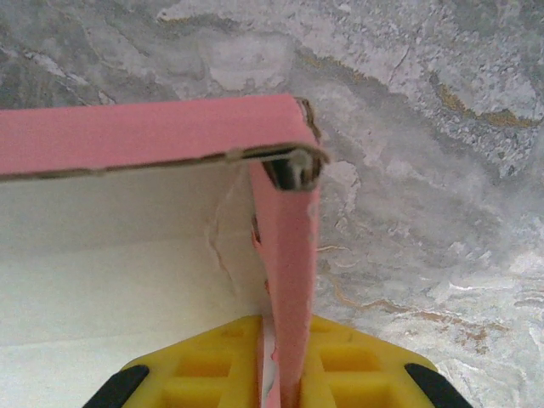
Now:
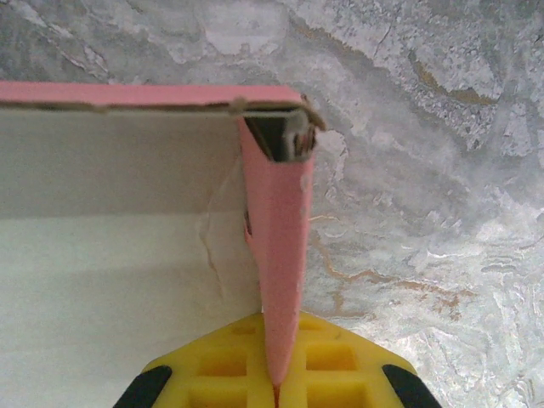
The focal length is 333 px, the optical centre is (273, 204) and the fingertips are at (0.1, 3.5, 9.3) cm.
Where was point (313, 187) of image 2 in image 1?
[321, 217]
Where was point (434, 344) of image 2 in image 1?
[457, 376]
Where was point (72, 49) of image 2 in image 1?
[88, 95]
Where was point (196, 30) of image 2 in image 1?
[201, 68]
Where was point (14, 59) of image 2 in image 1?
[39, 107]
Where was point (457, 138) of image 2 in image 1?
[488, 164]
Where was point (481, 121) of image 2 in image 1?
[518, 145]
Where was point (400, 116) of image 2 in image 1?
[420, 143]
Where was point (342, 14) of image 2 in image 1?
[354, 39]
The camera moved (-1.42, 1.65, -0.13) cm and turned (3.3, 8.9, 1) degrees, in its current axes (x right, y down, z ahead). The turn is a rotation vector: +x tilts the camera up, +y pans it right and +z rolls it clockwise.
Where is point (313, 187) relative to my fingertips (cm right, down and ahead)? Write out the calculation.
In image 1: (321, 217)
Lens distortion: small
With the camera's turn undone = (321, 217) rotated by (-3.3, -8.9, -1) degrees = (269, 236)
Disparity in y = 236 - 187 = 49 px
Pixels from centre = 236 - 204 = 32 px
Depth = (focal length * move down - pixels from centre * move ahead) / disparity = (333 * 1.65 - 32 * (-0.13)) / 49 = (549.45 - (-4.16)) / 49 = 553.61 / 49 = 11.3 cm
Right of the camera = (x - centre x) * depth / focal length = (313 - 273) * 11.3 / 333 = 1.4 cm
Down from the camera = (y - centre y) * depth / focal length = (187 - 204) * 11.3 / 333 = -0.6 cm
Offset = (right, down, depth) - fingertips = (1.4, -0.6, 11.3) - (0.1, 3.5, 9.3) = (1.3, -4.1, 2.0) cm
Would the fingertips close on that exact spot? no
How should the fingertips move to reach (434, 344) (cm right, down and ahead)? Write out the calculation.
In image 1: (457, 376)
Lens distortion: small
With the camera's turn undone = (457, 376) rotated by (-3.3, -8.9, -1) degrees = (402, 385)
Disparity in y = 385 - 344 = 41 px
Pixels from centre = 385 - 204 = 181 px
Depth = (focal length * move down - pixels from centre * move ahead) / disparity = (333 * 1.65 - 181 * (-0.13)) / 41 = (549.45 - (-23.53)) / 41 = 572.98 / 41 = 14.0 cm
Right of the camera: about 6.9 cm
Down from the camera: about 6.0 cm
Offset = (right, down, depth) - fingertips = (6.9, 6.0, 14.0) - (0.1, 3.5, 9.3) = (6.8, 2.5, 4.7) cm
Would the fingertips close on that exact spot? no
